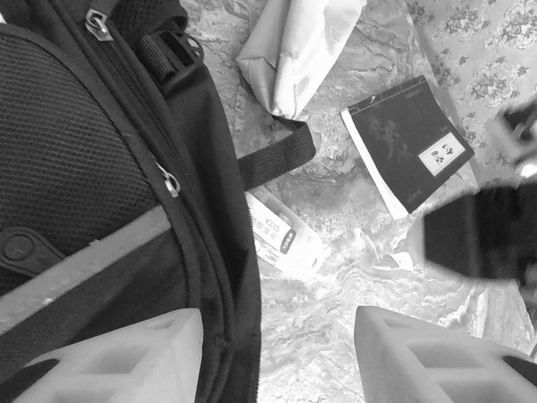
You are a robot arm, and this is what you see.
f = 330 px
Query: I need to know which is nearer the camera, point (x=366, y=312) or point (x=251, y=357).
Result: point (x=366, y=312)
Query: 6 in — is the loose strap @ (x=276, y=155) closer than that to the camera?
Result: no
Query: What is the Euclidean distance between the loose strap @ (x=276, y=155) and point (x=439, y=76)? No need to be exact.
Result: 19 in
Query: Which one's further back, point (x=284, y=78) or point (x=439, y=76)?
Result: point (x=439, y=76)
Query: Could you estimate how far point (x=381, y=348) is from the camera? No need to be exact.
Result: 3 in
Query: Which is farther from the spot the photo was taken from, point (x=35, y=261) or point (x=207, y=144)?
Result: point (x=207, y=144)
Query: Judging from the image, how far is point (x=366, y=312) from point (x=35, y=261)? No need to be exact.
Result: 4 in
